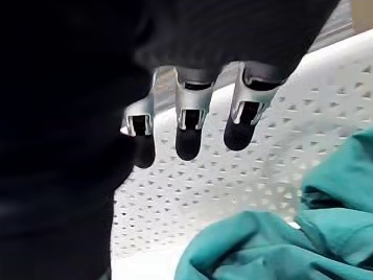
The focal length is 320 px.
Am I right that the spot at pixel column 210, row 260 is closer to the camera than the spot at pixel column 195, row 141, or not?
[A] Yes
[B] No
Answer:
B
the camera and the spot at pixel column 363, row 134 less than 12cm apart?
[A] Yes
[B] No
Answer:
B
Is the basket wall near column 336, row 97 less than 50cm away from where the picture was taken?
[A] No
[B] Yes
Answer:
B
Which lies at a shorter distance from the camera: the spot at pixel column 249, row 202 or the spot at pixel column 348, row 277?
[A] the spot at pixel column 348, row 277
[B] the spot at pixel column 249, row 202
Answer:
A
